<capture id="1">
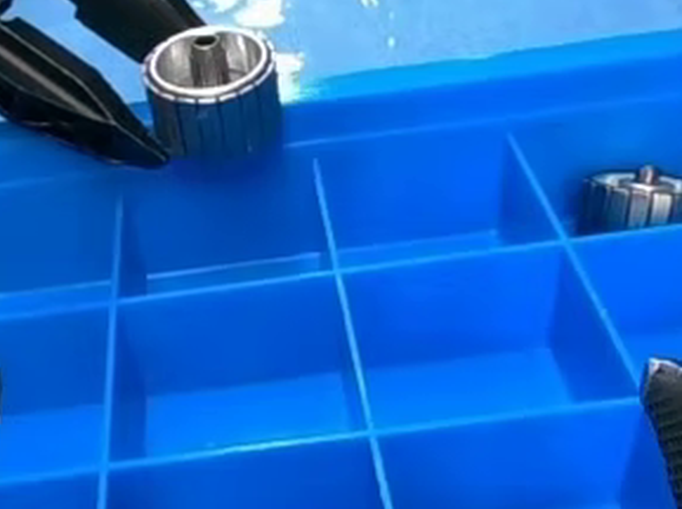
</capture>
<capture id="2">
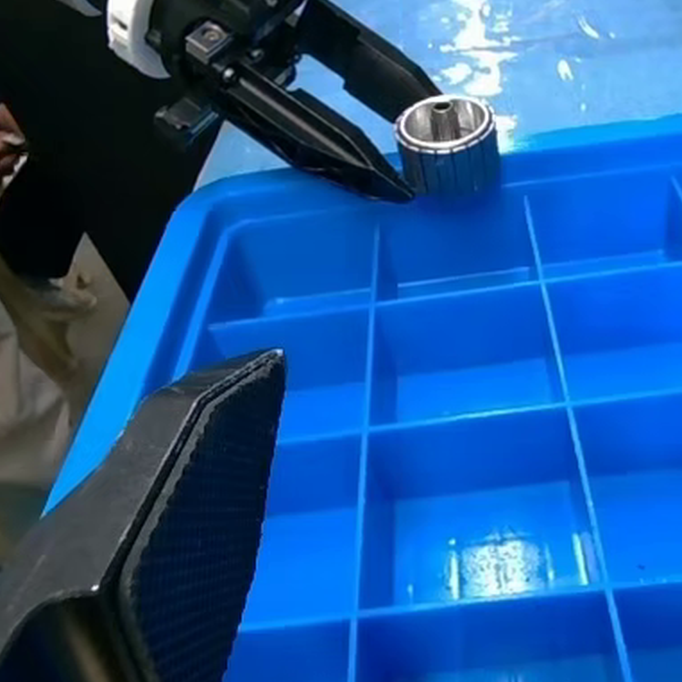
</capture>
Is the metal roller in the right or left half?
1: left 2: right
2
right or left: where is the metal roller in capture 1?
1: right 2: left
2
